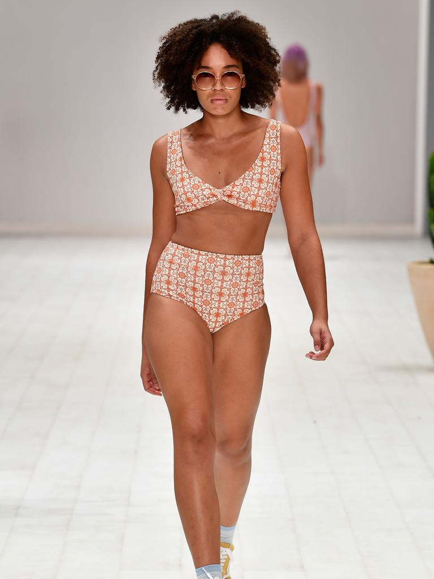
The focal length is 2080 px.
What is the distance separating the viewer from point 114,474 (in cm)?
737

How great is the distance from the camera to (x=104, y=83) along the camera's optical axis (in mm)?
23937

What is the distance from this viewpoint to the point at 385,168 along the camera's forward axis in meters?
24.1

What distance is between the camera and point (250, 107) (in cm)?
548

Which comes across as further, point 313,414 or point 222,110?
point 313,414

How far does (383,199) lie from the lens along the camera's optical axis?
24.3 meters

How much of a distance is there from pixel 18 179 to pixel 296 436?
16.2 metres

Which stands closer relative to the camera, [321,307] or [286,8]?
[321,307]

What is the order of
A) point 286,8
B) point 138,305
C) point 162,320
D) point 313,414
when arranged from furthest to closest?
point 286,8, point 138,305, point 313,414, point 162,320

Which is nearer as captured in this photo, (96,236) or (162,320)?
(162,320)

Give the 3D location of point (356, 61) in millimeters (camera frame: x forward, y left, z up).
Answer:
(23625, -1590, 2592)

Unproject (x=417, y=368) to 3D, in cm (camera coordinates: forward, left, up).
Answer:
(1083, -104, -41)

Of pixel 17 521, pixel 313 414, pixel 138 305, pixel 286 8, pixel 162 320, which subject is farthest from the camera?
pixel 286 8

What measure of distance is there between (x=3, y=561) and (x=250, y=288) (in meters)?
1.24

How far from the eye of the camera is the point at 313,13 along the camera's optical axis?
23547 mm

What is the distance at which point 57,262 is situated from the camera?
62.6 ft

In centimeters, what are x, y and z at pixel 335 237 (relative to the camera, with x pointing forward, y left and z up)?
(2345, -134, 59)

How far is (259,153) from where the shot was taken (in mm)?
5039

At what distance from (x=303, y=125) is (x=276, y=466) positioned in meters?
12.5

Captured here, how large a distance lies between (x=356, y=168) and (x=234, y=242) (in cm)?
1914

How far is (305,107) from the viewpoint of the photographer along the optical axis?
65.0ft

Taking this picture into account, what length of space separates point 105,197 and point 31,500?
17607 millimetres

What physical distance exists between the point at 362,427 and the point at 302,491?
1.63m
